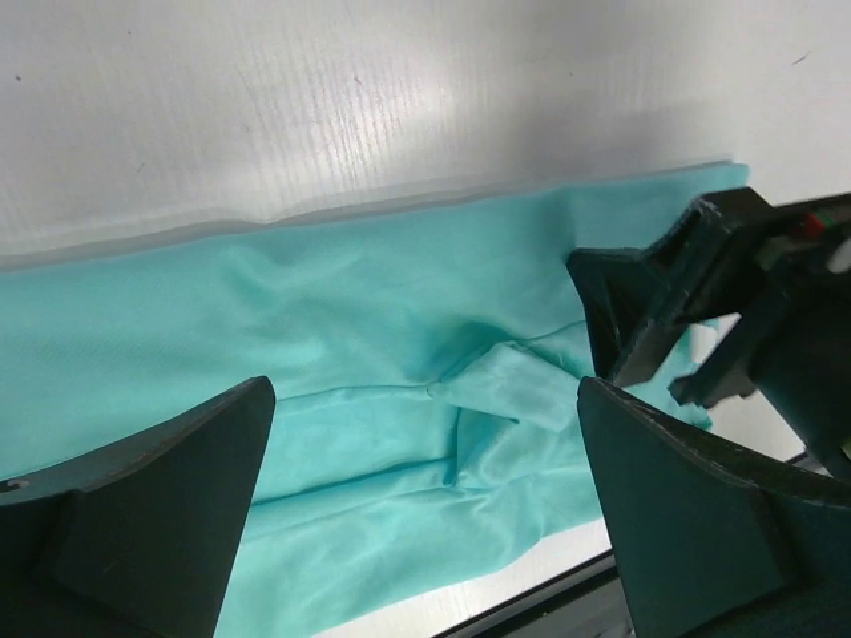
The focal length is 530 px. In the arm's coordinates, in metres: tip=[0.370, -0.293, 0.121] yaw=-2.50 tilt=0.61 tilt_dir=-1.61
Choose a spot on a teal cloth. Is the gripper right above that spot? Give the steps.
Teal cloth: pixel (418, 339)
Spot straight below the gripper: (326, 284)
Gap right in the image ≈ 0.045 m
Gap up in the image ≈ -0.037 m
Image right, in the arm's axes = (cos(yaw), sin(yaw)) = (cos(-2.50), sin(-2.50)) = (-0.801, -0.598)
Image up, in the arm's axes = (-sin(yaw), cos(yaw)) = (0.598, -0.801)
Move = gap right × image right + gap up × image up = 0.045 × (-0.801, -0.598) + (-0.037) × (0.598, -0.801) = (-0.058, 0.003) m
Goal = tip + move = (0.370, -0.293) + (-0.058, 0.003) = (0.312, -0.290) m
Distance to move = √((-0.058)² + 0.003²) = 0.058 m
Lined up (within 0.02 m)? 0.058 ≥ 0.02, so no
